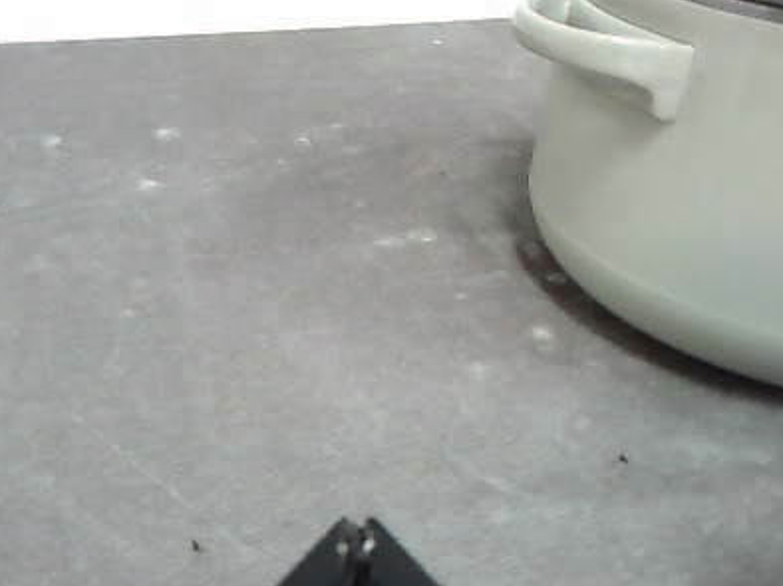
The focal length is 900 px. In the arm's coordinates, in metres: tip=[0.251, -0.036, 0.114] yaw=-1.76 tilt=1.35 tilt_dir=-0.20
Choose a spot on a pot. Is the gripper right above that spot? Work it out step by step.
Pot: at (770, 146)
Where the gripper would land: below the image
Gap right in the image ≈ 0.127 m
Gap up in the image ≈ 0.174 m
Image right, in the arm's axes = (cos(yaw), sin(yaw)) = (cos(-1.76), sin(-1.76)) = (-0.188, -0.982)
Image up, in the arm's axes = (-sin(yaw), cos(yaw)) = (0.982, -0.188)
Move = gap right × image right + gap up × image up = 0.127 × (-0.188, -0.982) + 0.174 × (0.982, -0.188) = (0.147, -0.157) m
New position = tip + move = (0.251, -0.036) + (0.147, -0.157) = (0.398, -0.193) m
Length of the move = √(0.147² + (-0.157)²) = 0.215 m
Lined up (within 0.02 m)? 0.215 ≥ 0.02, so no
